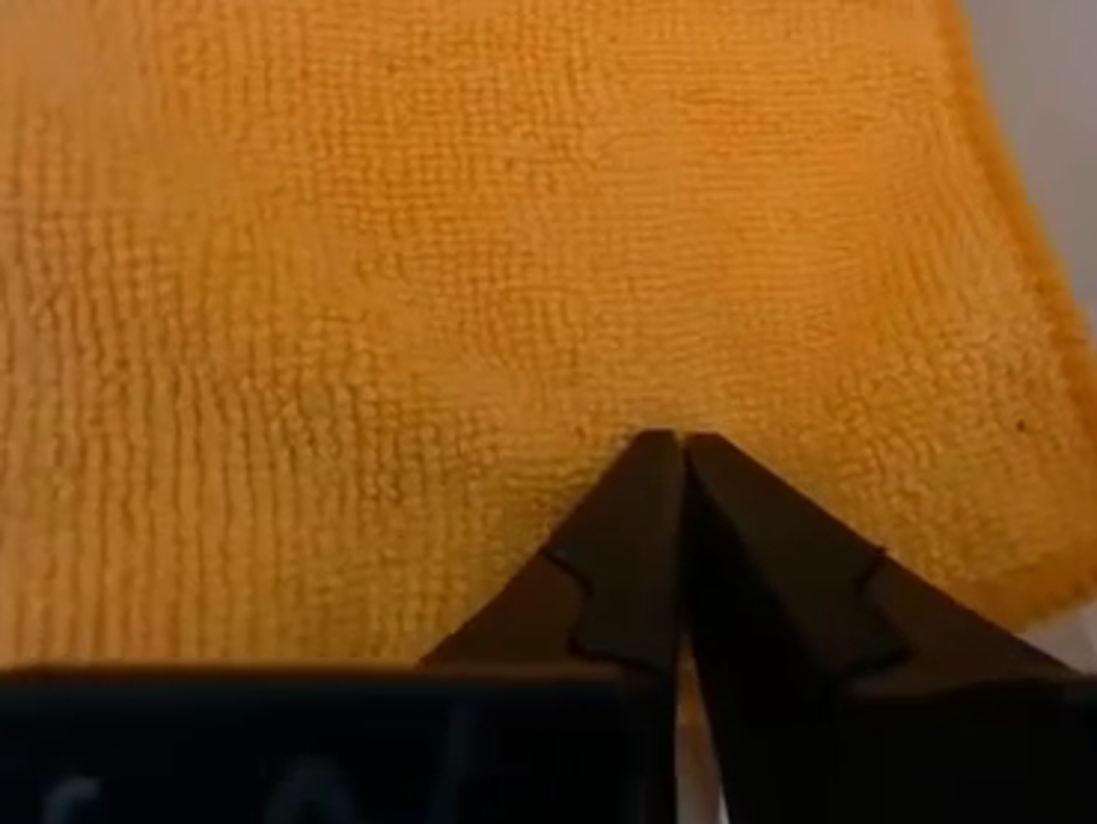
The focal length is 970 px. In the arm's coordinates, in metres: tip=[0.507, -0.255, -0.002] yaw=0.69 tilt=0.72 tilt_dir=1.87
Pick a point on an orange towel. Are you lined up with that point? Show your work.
Orange towel: at (304, 144)
Going straight down, the gripper lands at: (694, 489)
Error right in the picture ≈ -0.046 m
Error up in the picture ≈ 0.035 m
Picture right, in the arm's axes = (cos(yaw), sin(yaw)) = (cos(0.69), sin(0.69)) = (0.771, 0.637)
Picture up, in the arm's axes = (-sin(yaw), cos(yaw)) = (-0.637, 0.771)
Move = error right × picture right + error up × picture up = -0.046 × (0.771, 0.637) + 0.035 × (-0.637, 0.771) = (-0.058, -0.002) m
Goal = tip + move = (0.507, -0.255) + (-0.058, -0.002) = (0.449, -0.257) m
Length of the move = √((-0.058)² + (-0.002)²) = 0.058 m
Lined up (within 0.02 m)? 0.058 ≥ 0.02, so no
